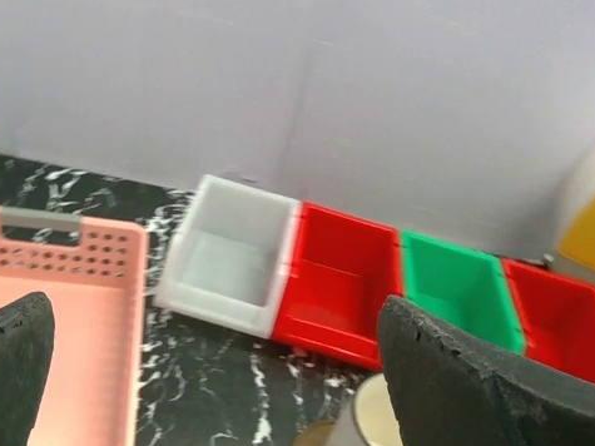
estimated 3D distance, the spot at (x=41, y=278) to the spot at (x=114, y=163) (cm) = 24.2
estimated 3D distance, the spot at (x=251, y=387) to the spot at (x=231, y=231) (cm) = 21.7
estimated 3D distance, the spot at (x=494, y=352) to the spot at (x=233, y=258) (cm) = 56.1
the spot at (x=424, y=123) distance from lens (cm) = 73.4
shallower of the spot at (x=251, y=387) and the spot at (x=114, y=163) = spot at (x=251, y=387)
the spot at (x=231, y=231) distance from viewpoint (cm) = 66.6
deeper object, the spot at (x=494, y=352) vs the spot at (x=41, y=278) = spot at (x=41, y=278)
